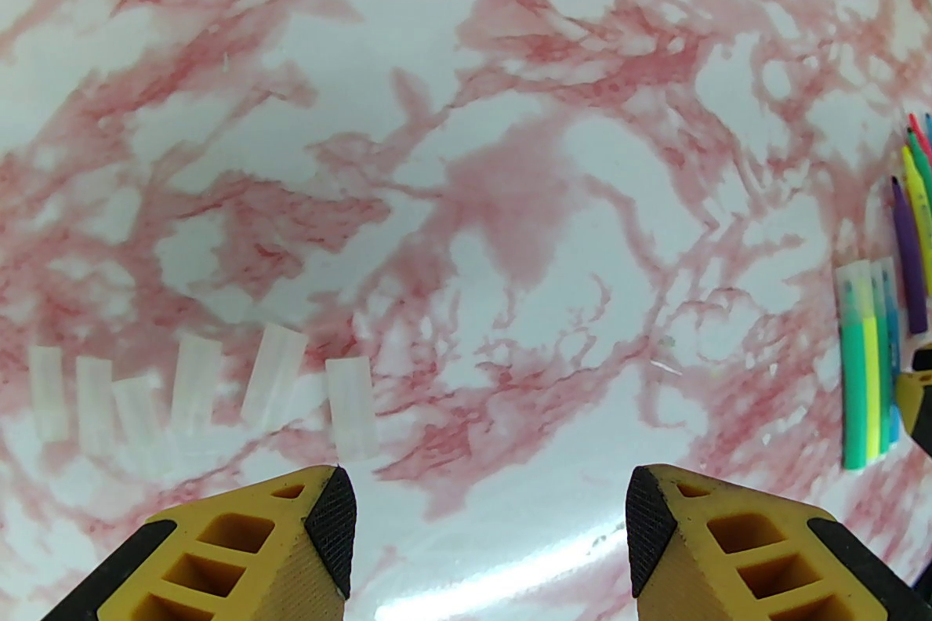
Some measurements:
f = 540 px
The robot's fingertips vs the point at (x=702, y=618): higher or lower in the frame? higher
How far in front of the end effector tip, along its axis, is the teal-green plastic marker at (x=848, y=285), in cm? around 14.1 cm
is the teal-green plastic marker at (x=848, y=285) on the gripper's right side yes
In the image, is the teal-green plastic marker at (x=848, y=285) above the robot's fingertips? yes
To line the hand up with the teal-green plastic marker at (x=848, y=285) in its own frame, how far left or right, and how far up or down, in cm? right by 22.2 cm / down by 6.1 cm
